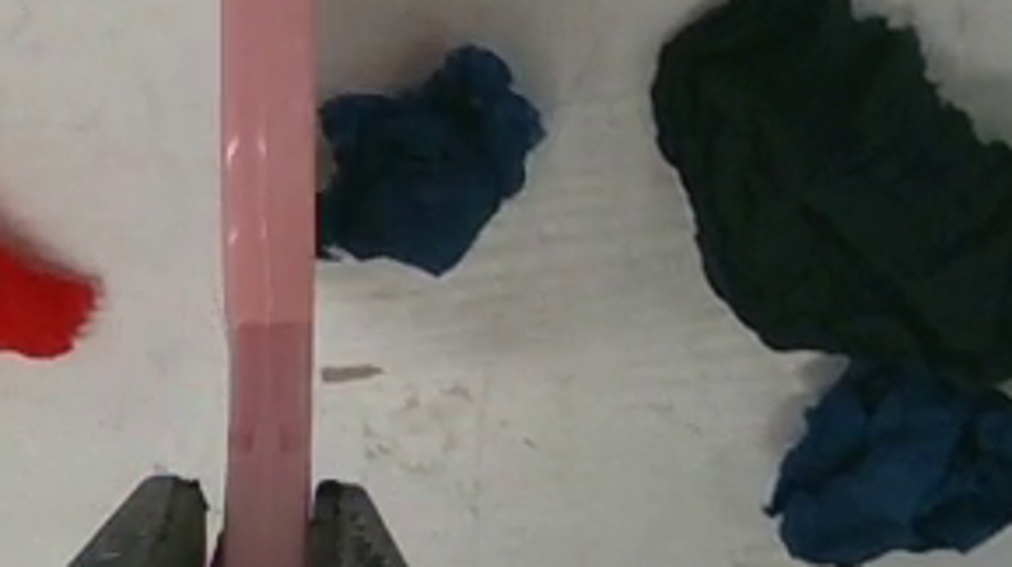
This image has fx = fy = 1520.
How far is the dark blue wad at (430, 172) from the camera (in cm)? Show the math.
Actual span ≈ 3.6 cm
Opposite edges: (430, 75), (430, 274)
Span in the image = 274 - 75 = 199 px
Distance = focal length * actual span / span in the image = 1520 * 3.6 / 199 = 27.5 cm
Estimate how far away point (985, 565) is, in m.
0.284
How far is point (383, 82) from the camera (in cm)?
27.7
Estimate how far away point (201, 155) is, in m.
0.293
